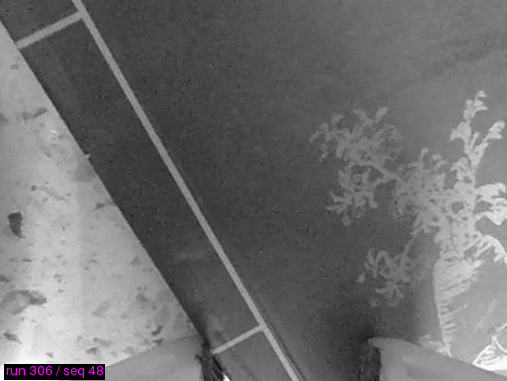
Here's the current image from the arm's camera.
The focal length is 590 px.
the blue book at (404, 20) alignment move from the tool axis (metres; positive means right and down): (0.01, -0.05)
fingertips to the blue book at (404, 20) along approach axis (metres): 0.01
